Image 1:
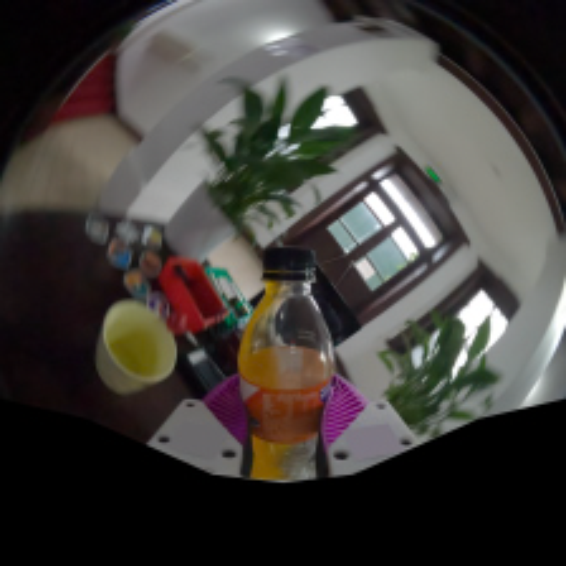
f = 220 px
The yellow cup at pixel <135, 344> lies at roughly 0.8 ft from the camera.
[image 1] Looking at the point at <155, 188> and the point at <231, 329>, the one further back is the point at <155, 188>.
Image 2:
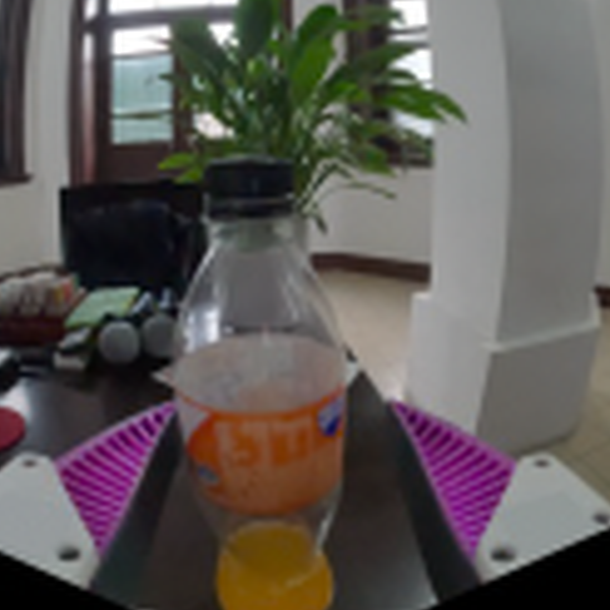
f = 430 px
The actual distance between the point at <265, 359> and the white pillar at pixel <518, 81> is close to 3.8 ft.
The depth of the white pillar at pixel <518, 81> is 3.0 ft.
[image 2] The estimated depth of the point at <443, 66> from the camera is 3.9 ft.
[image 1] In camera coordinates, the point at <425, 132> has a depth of 6.7 ft.
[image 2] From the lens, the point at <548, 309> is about 3.9 ft away.
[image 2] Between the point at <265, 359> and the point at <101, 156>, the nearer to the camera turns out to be the point at <265, 359>.
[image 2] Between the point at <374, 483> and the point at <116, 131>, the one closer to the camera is the point at <374, 483>.
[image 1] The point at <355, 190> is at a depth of 10.3 ft.
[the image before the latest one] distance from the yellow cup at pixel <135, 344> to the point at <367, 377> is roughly 11.1 ft
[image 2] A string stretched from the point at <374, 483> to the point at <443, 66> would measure 4.3 ft.
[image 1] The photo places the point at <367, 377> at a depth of 9.8 ft.
